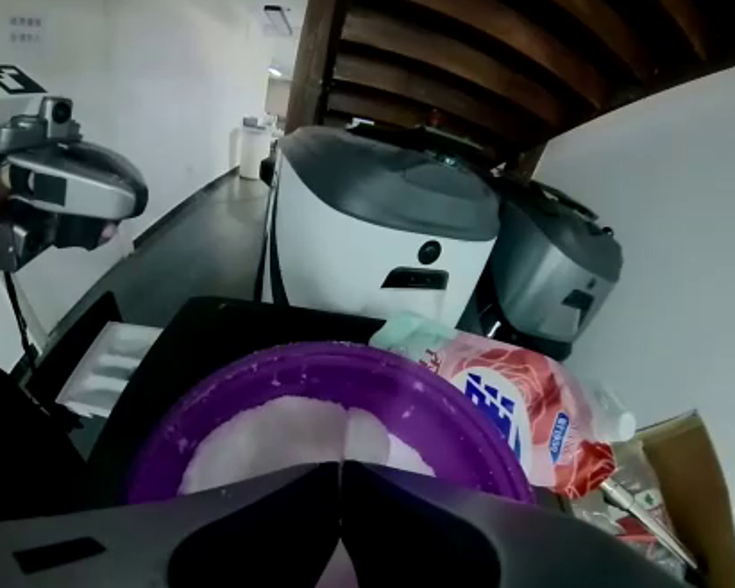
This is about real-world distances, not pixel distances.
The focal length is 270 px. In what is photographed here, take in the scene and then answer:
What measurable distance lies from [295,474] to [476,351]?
0.198m

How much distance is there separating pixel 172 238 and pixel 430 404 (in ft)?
8.501

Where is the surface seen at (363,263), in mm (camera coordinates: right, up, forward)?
(-7, 59, 522)

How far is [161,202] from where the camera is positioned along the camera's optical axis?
2.075 metres

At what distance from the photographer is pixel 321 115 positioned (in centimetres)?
142.3

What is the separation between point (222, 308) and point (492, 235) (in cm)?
57.7

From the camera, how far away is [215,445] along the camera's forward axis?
10.9cm

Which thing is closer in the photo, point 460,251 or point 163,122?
point 460,251

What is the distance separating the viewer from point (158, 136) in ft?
5.814

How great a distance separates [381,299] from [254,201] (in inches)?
123.08

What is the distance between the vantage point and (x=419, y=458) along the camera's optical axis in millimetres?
154

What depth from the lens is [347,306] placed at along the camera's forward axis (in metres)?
0.569

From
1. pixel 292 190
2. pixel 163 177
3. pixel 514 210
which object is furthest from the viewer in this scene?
pixel 163 177

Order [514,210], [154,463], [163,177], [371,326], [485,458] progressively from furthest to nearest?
[163,177]
[514,210]
[371,326]
[485,458]
[154,463]

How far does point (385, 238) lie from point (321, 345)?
0.388 metres

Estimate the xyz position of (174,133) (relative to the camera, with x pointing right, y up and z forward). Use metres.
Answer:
(-1.740, 1.571, 2.002)

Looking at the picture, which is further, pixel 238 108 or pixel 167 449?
pixel 238 108

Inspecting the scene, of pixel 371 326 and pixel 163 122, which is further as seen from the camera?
pixel 163 122

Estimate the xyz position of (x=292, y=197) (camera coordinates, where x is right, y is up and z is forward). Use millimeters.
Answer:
(-151, 201, 534)

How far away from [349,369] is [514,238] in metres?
0.908

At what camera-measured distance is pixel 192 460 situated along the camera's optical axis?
10.1 centimetres

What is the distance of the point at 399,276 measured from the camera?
55.3cm

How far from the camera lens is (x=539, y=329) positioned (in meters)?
0.888
